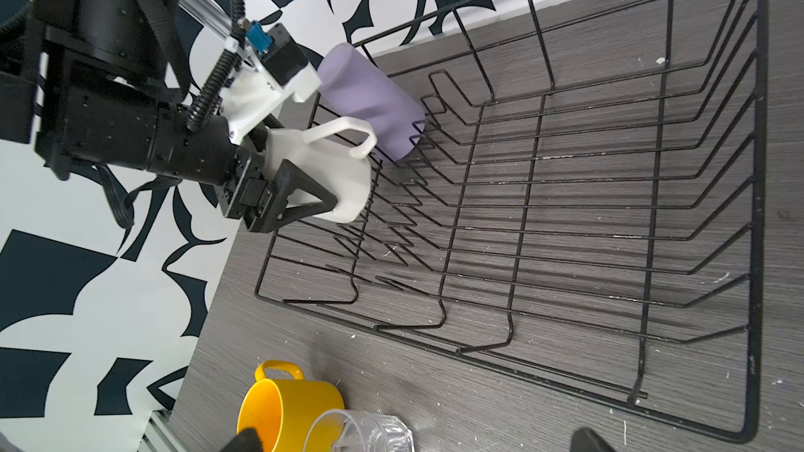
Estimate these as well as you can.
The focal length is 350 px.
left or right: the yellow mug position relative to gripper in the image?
left
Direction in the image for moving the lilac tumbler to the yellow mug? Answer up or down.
down
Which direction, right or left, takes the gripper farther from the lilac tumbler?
right
